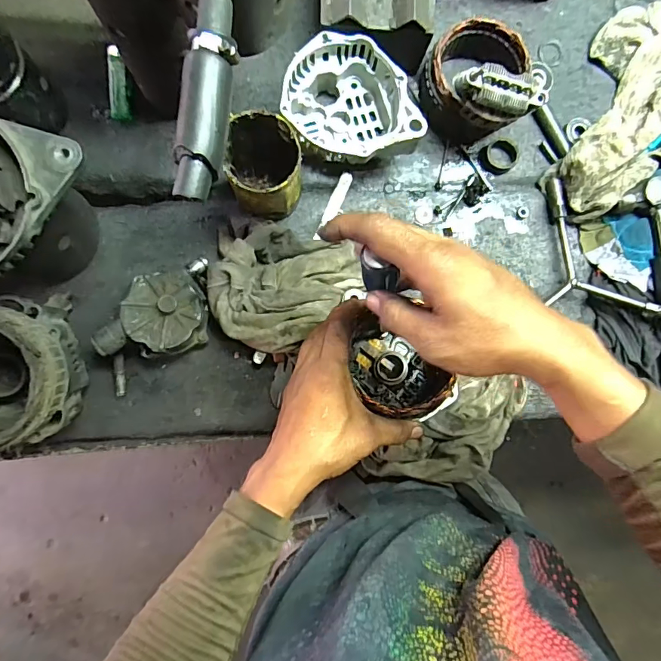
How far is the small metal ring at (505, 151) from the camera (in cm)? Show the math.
Endpoints: (506, 139), (506, 171)
Actual size ≈ 3.9 cm
Apparent size = 171 − 139 = 32 px
Focal length ≈ 430 px
Distance = focal length × actual size / apparent size = 430 × 3.9 / 32 = 52.4 cm
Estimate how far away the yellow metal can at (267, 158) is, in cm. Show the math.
Endpoints: (262, 111), (263, 218)
Actual size ≈ 11.0 cm
Apparent size = √((263 − 262)² + (218 − 111)²) = 107 px
Distance = focal length × actual size / apparent size = 430 × 11.0 / 107 = 44.2 cm
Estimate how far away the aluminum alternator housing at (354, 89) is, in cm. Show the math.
Endpoints: (279, 111), (422, 112)
Actual size ≈ 15.6 cm
Apparent size = √((422 − 279)² + (112 − 111)²) = 143 px
Distance = focal length × actual size / apparent size = 430 × 15.6 / 143 = 46.9 cm
